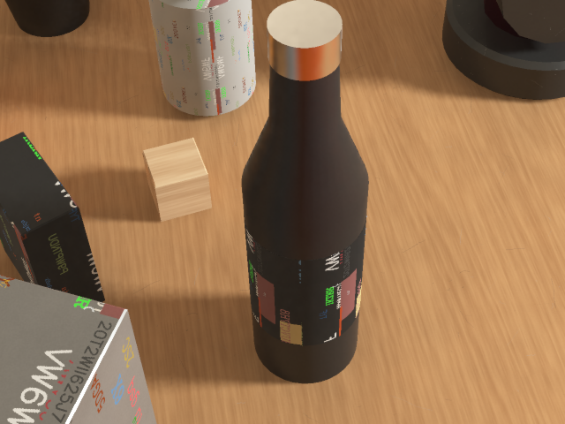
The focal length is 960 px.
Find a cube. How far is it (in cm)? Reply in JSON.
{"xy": [177, 179], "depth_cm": 59.4}
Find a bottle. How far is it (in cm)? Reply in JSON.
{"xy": [305, 204], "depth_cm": 42.7}
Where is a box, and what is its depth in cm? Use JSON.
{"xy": [43, 223], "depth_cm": 50.4}
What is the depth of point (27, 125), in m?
0.675
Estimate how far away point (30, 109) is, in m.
0.686
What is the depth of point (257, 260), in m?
0.470
